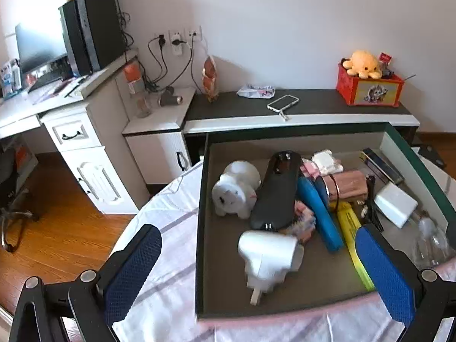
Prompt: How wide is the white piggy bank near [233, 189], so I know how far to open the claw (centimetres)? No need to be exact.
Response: Edge to edge, the white piggy bank near [233, 189] spans 5 centimetres.

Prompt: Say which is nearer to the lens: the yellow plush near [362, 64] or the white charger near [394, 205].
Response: The nearer to the camera, of the yellow plush near [362, 64] and the white charger near [394, 205], is the white charger.

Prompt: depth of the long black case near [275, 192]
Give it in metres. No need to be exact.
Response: Relative to the camera, the long black case near [275, 192] sits at a depth of 0.26 metres.

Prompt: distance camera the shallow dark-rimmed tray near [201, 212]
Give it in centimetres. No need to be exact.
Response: Along the camera's viewing axis, the shallow dark-rimmed tray near [201, 212] is 22 centimetres out.

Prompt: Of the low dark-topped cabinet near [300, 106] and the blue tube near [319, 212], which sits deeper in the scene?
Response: Seen from the camera, of the low dark-topped cabinet near [300, 106] and the blue tube near [319, 212] the further one is the low dark-topped cabinet.

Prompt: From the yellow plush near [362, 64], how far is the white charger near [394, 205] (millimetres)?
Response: The distance from the yellow plush near [362, 64] to the white charger near [394, 205] is 961 millimetres.

